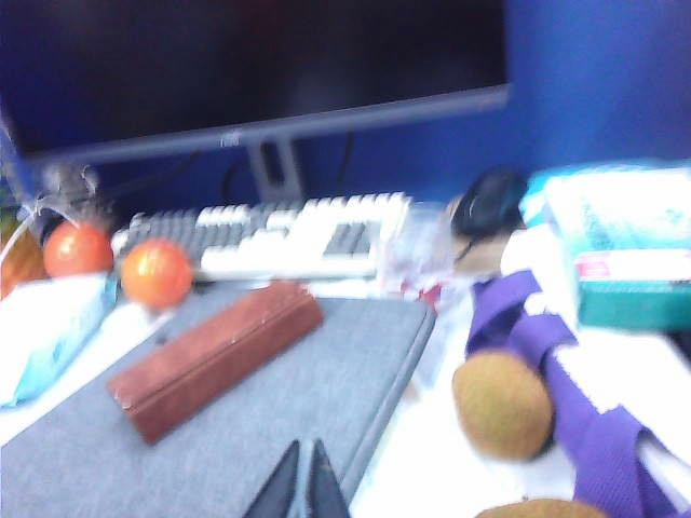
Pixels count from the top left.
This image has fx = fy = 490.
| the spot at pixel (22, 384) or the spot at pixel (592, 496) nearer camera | The spot at pixel (592, 496). |
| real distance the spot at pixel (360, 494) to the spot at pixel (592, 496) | 12.4 centimeters. |
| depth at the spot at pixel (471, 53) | 46.4 centimeters. |
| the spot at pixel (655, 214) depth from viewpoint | 34.6 centimeters. |
